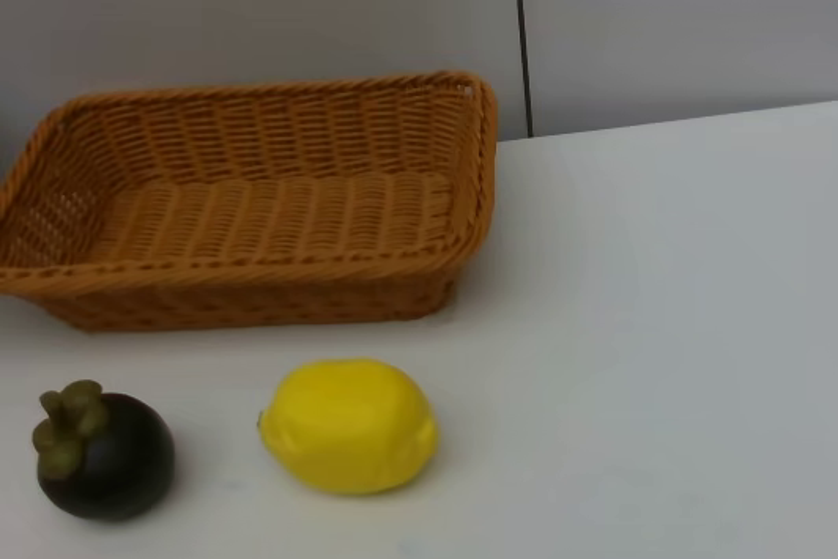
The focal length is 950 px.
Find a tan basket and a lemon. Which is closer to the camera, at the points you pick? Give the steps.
Tan basket: pixel (326, 200), depth ≈ 63.3 cm
Lemon: pixel (348, 424), depth ≈ 43.5 cm
Compare the depths: 43.5 < 63.3
Answer: lemon
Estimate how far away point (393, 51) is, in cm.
64.7
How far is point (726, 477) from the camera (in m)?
0.46
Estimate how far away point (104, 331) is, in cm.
55.9
